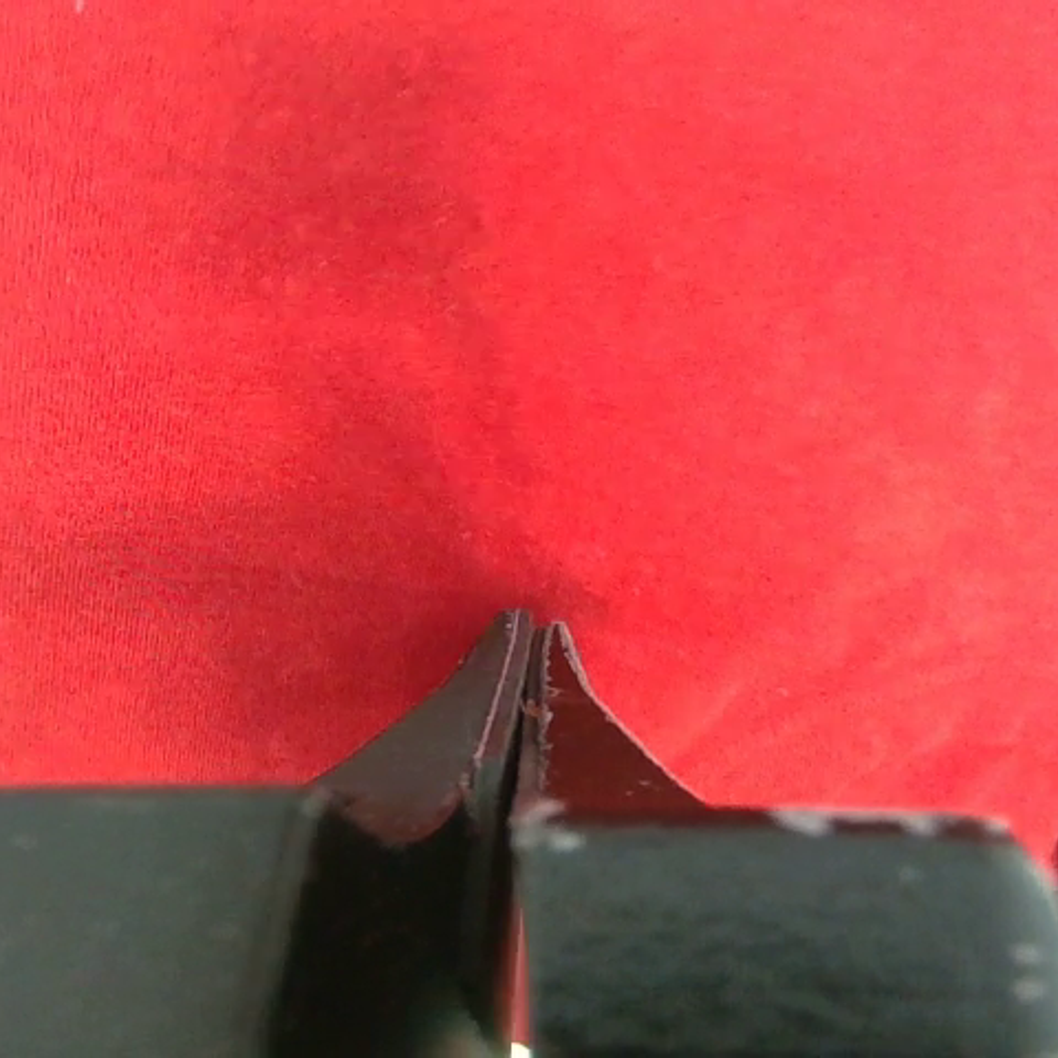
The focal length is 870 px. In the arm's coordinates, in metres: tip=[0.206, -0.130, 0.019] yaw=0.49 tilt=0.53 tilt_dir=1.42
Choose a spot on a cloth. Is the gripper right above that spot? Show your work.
Cloth: pixel (796, 347)
Going straight down, the gripper lands at: (525, 629)
Offset right in the picture ~ 0.049 m
Offset up in the picture ~ 0.045 m
Picture right, in the arm's axes = (cos(yaw), sin(yaw)) = (cos(0.49), sin(0.49)) = (0.882, 0.471)
Picture up, in the arm's axes = (-sin(yaw), cos(yaw)) = (-0.471, 0.882)
Move = offset right * picture right + offset up * picture up = 0.049 * (0.882, 0.471) + 0.045 * (-0.471, 0.882) = (0.022, 0.063) m
New position = tip + move = (0.206, -0.130) + (0.022, 0.063) = (0.228, -0.067) m
Distance to move = sqrt(0.022**2 + 0.063**2) = 0.067 m
Lined up (within 0.02 m)? 0.067 >= 0.02, so no
